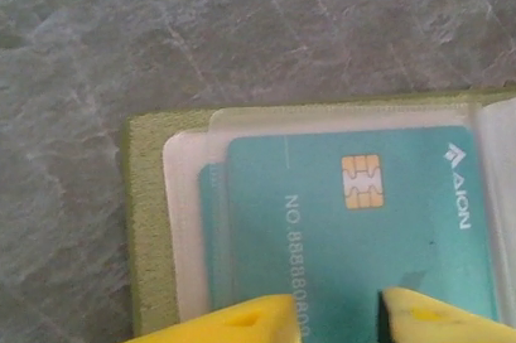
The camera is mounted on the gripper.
For the next grasp on the card holder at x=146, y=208, shift left or shift right?
left
relative position of the teal credit card wrt fingertips in gripper coords
The fingertips need to go 0.5 centimetres to the right, 1.0 centimetres up and 1.2 centimetres forward.
What's the approach distance from the fingertips to the card holder?
Looks like 1.1 centimetres.
